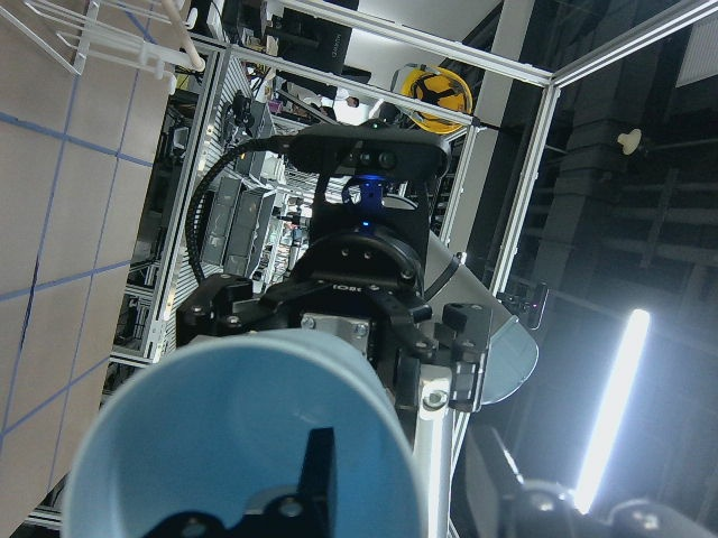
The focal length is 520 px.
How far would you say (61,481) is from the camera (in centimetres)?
119.8

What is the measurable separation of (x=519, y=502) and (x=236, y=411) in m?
0.10

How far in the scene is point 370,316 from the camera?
0.23 metres

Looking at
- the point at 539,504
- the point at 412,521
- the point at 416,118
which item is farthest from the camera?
the point at 416,118

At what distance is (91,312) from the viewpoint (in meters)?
1.08

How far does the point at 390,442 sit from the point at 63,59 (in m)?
0.78

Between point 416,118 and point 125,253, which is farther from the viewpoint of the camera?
point 416,118

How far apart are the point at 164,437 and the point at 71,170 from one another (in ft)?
2.70

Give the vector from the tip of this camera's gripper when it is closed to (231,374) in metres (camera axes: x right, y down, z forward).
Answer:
(-0.055, -0.023, 0.010)

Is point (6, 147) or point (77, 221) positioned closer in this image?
point (6, 147)

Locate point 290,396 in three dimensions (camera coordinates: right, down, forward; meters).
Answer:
(-0.025, 0.044, 0.182)

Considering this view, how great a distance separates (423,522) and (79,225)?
37.28 inches

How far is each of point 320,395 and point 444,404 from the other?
4.8 cm

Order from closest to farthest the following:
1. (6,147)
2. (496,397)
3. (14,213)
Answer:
(496,397)
(6,147)
(14,213)

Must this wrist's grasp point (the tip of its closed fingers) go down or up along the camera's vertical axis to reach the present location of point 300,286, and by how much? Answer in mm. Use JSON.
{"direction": "up", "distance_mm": 50}

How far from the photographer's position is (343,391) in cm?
17.4

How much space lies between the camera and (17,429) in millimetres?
868

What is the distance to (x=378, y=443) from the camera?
0.16 metres

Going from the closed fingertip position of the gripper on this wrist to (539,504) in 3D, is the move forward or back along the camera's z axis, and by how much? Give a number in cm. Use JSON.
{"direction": "back", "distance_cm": 4.8}

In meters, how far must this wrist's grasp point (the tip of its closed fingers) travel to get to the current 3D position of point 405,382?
0.04

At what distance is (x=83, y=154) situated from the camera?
86.2cm

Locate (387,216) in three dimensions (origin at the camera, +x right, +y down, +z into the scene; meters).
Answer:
(0.015, -0.031, 0.298)

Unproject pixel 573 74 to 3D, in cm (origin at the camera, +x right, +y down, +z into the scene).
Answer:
(49.1, -45.7, 120.7)

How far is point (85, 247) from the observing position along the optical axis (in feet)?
3.18

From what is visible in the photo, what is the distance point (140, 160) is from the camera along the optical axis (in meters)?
1.16

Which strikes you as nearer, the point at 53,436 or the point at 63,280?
the point at 63,280

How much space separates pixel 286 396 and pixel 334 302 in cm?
7.0
